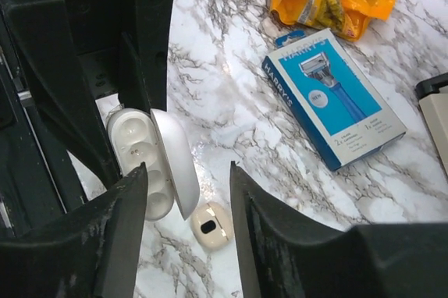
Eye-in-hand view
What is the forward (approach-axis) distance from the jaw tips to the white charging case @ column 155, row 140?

2.3 centimetres

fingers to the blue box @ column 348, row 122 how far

33.8 centimetres

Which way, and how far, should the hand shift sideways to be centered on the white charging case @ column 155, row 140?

left by 1.8 centimetres

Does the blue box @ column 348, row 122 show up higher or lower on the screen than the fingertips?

higher

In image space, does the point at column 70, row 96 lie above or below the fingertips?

above

